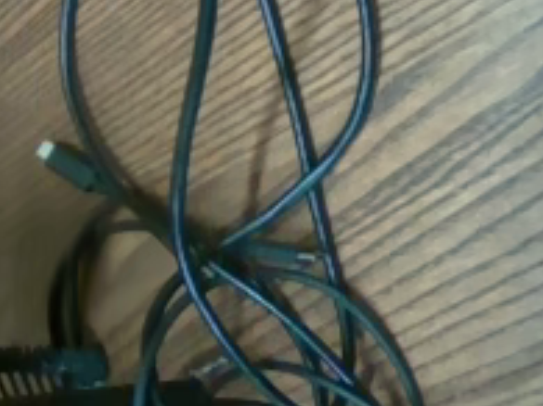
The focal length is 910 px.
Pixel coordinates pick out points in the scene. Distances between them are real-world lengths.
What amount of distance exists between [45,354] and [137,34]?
0.448 ft

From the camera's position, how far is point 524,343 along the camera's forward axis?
0.288 metres

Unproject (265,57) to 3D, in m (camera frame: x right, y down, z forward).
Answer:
(-0.001, -0.050, 0.320)

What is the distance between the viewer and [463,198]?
29.0 centimetres

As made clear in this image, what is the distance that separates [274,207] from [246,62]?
53mm

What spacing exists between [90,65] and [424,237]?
15.2 cm

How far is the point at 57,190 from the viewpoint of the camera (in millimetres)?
390

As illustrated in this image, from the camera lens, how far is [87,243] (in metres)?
0.387

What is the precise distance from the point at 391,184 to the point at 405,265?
28mm

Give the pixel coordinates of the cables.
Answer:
(277,390)

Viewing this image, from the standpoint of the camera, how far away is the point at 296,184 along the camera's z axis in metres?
0.312

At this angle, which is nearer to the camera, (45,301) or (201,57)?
(201,57)

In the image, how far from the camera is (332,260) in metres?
0.319

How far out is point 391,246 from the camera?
30.7 centimetres

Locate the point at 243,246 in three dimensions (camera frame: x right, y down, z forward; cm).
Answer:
(-1.0, 1.6, 33.6)

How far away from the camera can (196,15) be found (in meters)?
0.332

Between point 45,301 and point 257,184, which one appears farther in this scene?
point 45,301
